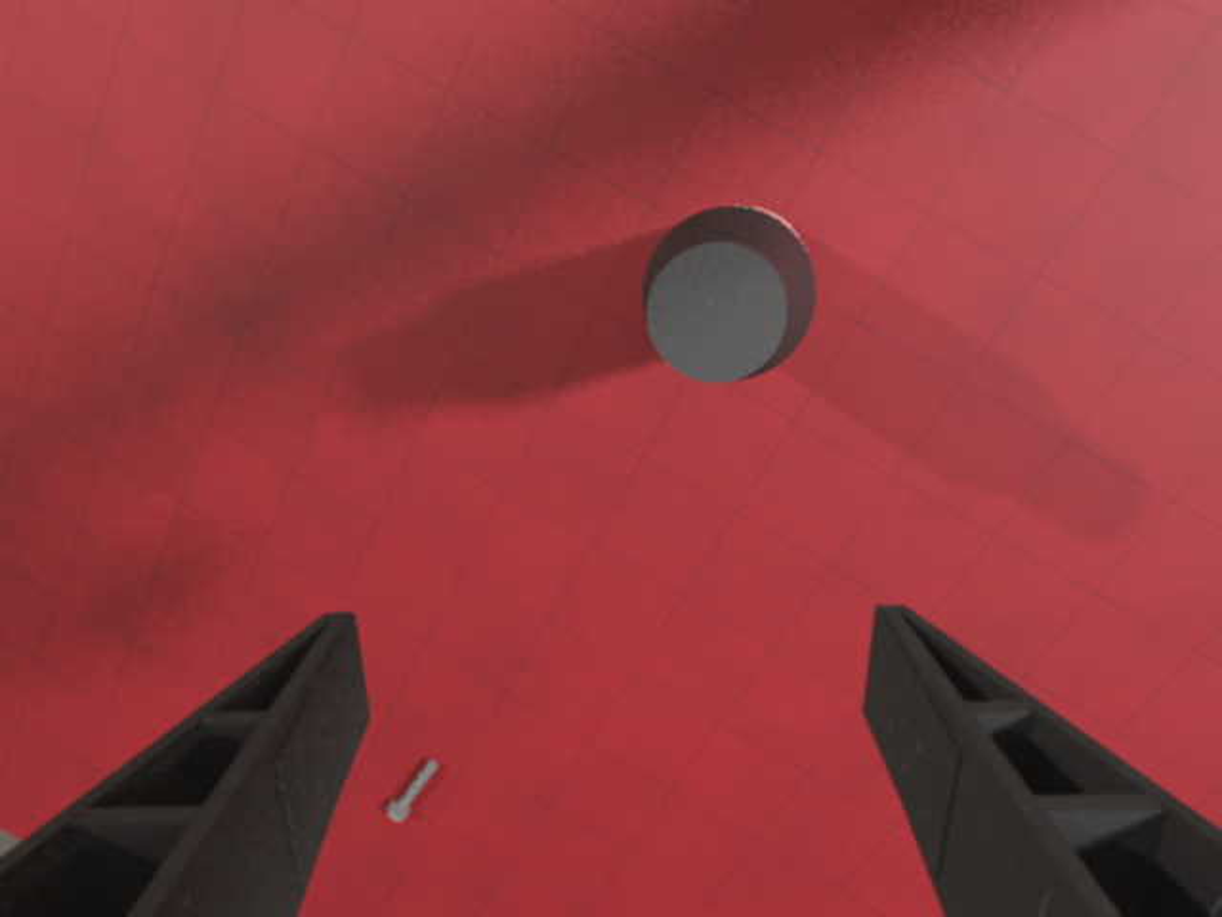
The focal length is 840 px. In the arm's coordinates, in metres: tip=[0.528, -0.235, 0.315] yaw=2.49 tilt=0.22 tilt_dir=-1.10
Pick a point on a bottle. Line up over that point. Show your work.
Bottle: at (728, 295)
Where the gripper would land: (728, 359)
Offset right in the picture ≈ 0.007 m
Offset up in the picture ≈ 0.037 m
Picture right, in the arm's axes = (cos(yaw), sin(yaw)) = (cos(2.49), sin(2.49)) = (-0.795, 0.606)
Picture up, in the arm's axes = (-sin(yaw), cos(yaw)) = (-0.606, -0.795)
Move = offset right × picture right + offset up × picture up = 0.007 × (-0.795, 0.606) + 0.037 × (-0.606, -0.795) = (-0.028, -0.025) m
Goal = tip + move = (0.528, -0.235) + (-0.028, -0.025) = (0.500, -0.260) m
Length of the move = √((-0.028)² + (-0.025)²) = 0.038 m
Lined up before the move (within 0.02 m)? 0.038 ≥ 0.02, so no
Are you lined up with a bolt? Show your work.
Bolt: at (401, 805)
Where the gripper would land: (728, 359)
Offset right in the picture ≈ -0.147 m
Offset up in the picture ≈ -0.214 m
Picture right, in the arm's axes = (cos(yaw), sin(yaw)) = (cos(2.49), sin(2.49)) = (-0.795, 0.606)
Picture up, in the arm's axes = (-sin(yaw), cos(yaw)) = (-0.606, -0.795)
Move = offset right × picture right + offset up × picture up = -0.147 × (-0.795, 0.606) + (-0.214) × (-0.606, -0.795) = (0.247, 0.081) m
Goal = tip + move = (0.528, -0.235) + (0.247, 0.081) = (0.775, -0.154) m
Length of the move = √(0.247² + 0.081²) = 0.260 m
Lined up (within 0.02 m)? 0.260 ≥ 0.02, so no
